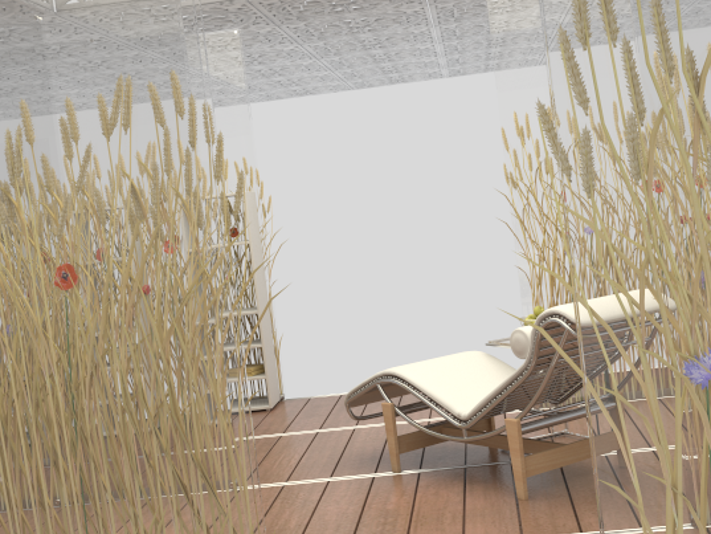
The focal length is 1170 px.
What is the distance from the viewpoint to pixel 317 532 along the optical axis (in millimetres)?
4823

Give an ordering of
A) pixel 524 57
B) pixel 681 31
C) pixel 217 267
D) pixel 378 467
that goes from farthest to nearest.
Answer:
pixel 524 57
pixel 378 467
pixel 217 267
pixel 681 31

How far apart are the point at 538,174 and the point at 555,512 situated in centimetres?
252

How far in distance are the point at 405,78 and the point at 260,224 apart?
7.10m

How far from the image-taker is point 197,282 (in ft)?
10.2

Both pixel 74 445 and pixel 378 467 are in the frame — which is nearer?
pixel 74 445

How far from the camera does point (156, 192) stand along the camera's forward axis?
3.11m

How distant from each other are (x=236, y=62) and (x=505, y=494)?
414cm

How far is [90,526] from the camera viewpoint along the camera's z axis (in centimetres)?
319

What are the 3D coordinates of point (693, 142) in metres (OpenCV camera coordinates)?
(0.50, -0.19, 1.75)

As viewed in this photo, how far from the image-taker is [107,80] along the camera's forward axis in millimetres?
3106

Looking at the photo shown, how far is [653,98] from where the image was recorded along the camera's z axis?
1.75 metres

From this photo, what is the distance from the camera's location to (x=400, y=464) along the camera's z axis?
586cm

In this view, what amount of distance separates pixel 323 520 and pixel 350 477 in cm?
73

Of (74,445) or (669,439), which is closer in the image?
(669,439)

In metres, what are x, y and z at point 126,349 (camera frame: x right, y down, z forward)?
(-0.61, 0.22, 3.15)

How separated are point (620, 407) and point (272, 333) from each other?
6470 mm

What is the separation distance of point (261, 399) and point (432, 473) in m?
2.80

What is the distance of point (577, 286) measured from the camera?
178cm

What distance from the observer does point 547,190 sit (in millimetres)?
6709

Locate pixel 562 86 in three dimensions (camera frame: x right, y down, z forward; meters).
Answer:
(0.31, -0.27, 1.76)

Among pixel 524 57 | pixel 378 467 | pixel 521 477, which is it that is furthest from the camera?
pixel 524 57

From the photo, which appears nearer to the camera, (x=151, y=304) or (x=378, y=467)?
(x=151, y=304)
